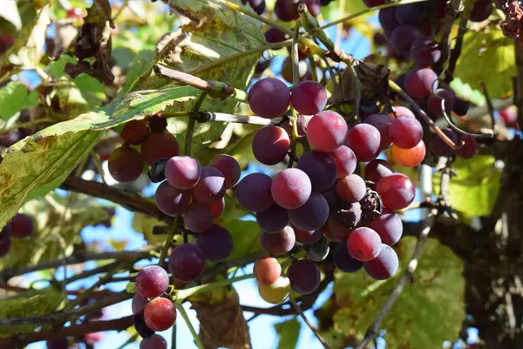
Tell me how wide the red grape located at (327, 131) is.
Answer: 1.8 centimetres.
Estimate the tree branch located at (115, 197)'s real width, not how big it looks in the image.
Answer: 0.8 centimetres.
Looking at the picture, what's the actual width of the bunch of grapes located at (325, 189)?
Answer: 9.0 centimetres.
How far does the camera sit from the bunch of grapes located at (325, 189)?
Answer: 43.3 centimetres.
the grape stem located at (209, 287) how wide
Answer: 0.3 centimetres.
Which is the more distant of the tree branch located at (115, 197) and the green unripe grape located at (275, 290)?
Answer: The tree branch.
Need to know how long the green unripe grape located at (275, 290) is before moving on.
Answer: 1.4 centimetres.
